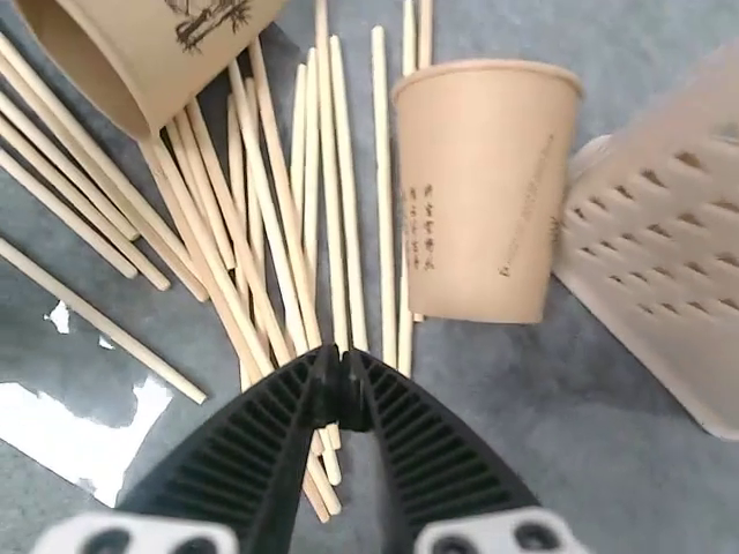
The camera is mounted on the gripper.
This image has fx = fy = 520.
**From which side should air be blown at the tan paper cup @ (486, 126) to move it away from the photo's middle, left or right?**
left

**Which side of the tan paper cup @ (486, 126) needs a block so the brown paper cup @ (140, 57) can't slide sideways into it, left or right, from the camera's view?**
left

